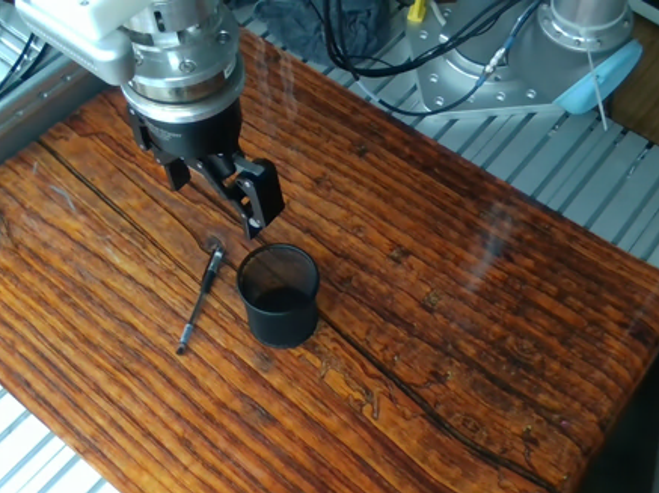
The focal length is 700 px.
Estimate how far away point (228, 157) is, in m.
0.549
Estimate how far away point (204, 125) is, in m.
0.505
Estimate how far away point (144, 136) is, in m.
0.604
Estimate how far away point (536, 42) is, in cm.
87.8
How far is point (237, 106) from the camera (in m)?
0.526
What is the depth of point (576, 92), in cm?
86.7
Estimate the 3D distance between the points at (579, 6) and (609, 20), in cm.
4.0
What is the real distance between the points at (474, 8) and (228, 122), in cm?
53.4
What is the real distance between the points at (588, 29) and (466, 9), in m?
0.191
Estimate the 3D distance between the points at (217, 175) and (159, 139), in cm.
6.2
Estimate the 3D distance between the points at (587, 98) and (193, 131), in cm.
56.0
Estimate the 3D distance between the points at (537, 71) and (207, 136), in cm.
54.2
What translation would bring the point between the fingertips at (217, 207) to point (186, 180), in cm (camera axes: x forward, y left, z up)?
1.3, 3.2, 2.7
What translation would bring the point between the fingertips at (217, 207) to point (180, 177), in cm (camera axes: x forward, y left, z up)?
0.3, 3.6, 2.8
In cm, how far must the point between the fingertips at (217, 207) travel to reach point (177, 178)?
4.6
